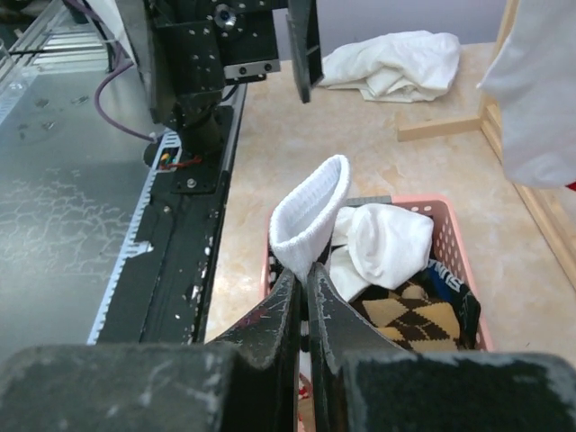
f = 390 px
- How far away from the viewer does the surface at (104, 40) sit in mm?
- About 833 mm
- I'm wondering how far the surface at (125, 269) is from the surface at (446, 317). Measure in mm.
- About 409 mm
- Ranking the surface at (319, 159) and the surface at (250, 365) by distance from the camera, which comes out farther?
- The surface at (319, 159)
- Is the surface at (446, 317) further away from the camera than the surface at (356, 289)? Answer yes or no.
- No
